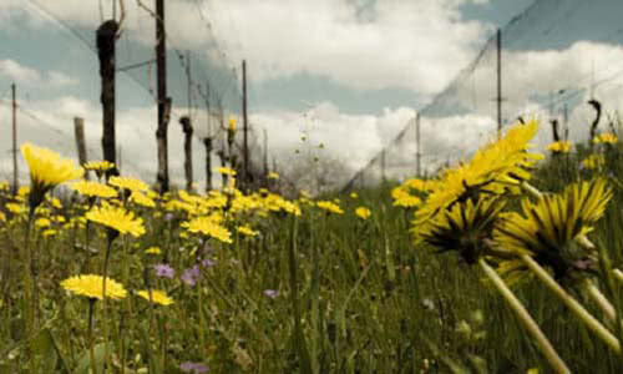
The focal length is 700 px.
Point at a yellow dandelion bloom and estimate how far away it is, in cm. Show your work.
Pixel: (555, 225)
Endpoints: (507, 249), (612, 192)
Size in pixels = sqrt((612 - 507)^2 + (249 - 192)^2) = 119 px
Physical size: about 3.9 cm
Depth = focal length * physical size / size in pixels = 700 * 3.9 / 119 = 22.9 cm
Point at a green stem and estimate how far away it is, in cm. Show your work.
Pixel: (572, 304)
Endpoints: (521, 254), (619, 350)
Size in pixels = sqrt((619 - 521)^2 + (350 - 254)^2) = 137 px
Physical size: about 4.2 cm
Depth = focal length * physical size / size in pixels = 700 * 4.2 / 137 = 21.5 cm
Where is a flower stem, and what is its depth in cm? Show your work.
Pixel: (599, 299)
Endpoints: (584, 279), (614, 319)
Size in pixels = sqrt((614 - 584)^2 + (319 - 279)^2) = 50 px
Physical size: about 1.5 cm
Depth = focal length * physical size / size in pixels = 700 * 1.5 / 50 = 21.0 cm
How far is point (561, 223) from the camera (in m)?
0.22
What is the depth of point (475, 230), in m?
0.24
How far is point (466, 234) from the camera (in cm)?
23.6
